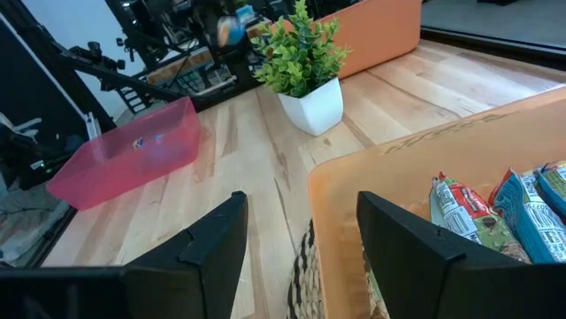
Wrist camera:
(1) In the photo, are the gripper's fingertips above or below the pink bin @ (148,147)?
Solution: The gripper's fingertips appear below the pink bin @ (148,147) in the photo.
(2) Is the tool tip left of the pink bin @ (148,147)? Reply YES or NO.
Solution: NO
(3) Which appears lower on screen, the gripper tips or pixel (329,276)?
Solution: In the photo, pixel (329,276) appears lower than the gripper tips.
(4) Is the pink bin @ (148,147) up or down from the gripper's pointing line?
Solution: It's down in the gripper's frame.
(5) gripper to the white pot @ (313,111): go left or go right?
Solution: Right, no doubt.
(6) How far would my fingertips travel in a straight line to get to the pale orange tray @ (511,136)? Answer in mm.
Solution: Around 196 millimeters, I'd say.
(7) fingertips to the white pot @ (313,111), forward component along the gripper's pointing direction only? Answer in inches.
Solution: Roughly 11.2 inches.
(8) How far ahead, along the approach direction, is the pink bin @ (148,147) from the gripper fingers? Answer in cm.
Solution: Around 35.0 centimeters forward.
